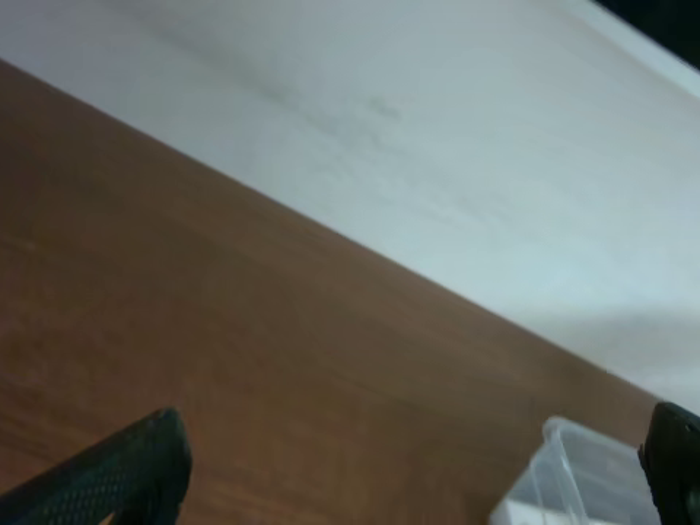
Query: Please report the distance between the fingertips and the container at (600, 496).
Result: roughly 13.1 inches
